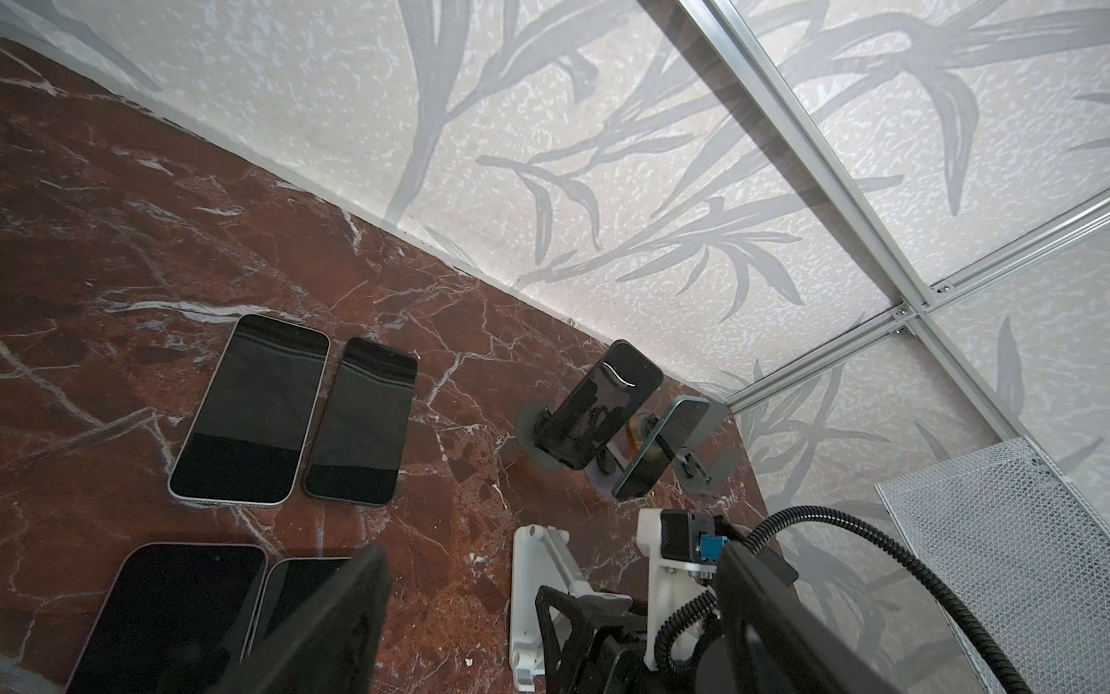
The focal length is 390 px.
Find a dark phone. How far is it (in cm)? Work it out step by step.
Position in the image: (622, 379)
Opposite edges: (555, 457), (643, 356)
Size in the image = sqrt((643 - 555)^2 + (457 - 356)^2) = 134 px
Actual size: about 14.4 cm
Depth = focal length * actual size / size in the image = 390 * 14.4 / 134 = 41.9 cm
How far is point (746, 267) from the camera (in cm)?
64.5
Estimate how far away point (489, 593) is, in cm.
35.4
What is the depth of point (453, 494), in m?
0.380
